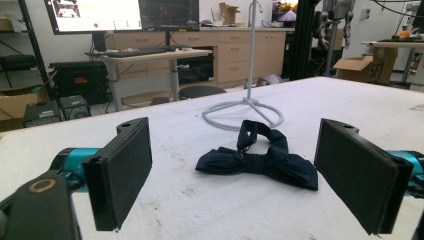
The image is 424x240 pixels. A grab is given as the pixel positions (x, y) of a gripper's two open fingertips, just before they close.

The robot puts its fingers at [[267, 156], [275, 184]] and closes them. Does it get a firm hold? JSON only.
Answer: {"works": true}

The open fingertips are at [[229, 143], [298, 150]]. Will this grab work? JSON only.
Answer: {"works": true}

